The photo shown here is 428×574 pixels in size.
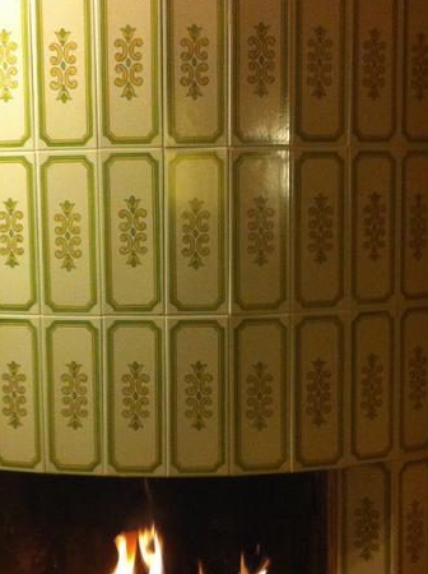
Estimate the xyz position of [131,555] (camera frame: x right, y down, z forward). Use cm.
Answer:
(-17, 55, 206)

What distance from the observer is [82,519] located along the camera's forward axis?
6.90 feet

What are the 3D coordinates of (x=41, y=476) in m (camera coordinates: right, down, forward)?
(-0.36, 0.39, 2.06)

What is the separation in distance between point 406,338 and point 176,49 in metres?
0.63

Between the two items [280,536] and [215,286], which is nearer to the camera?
[215,286]

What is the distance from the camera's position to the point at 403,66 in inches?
67.6

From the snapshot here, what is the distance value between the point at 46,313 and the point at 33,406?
6.3 inches

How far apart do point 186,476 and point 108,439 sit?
5.6 inches

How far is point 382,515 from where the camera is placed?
181cm

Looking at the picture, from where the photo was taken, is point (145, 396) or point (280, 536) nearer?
point (145, 396)

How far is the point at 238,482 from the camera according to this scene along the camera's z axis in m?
2.08

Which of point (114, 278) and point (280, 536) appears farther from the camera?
point (280, 536)

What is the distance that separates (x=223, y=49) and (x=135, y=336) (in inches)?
18.5

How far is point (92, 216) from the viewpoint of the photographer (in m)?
1.62

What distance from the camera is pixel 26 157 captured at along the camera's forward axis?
163 centimetres

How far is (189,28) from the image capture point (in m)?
1.59

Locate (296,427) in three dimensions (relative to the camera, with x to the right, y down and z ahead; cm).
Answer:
(14, 23, 168)

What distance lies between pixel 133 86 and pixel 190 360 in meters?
0.44

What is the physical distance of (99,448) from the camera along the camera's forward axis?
1654mm

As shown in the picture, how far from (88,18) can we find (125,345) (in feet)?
1.69

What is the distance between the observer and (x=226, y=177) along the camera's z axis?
1.61 meters
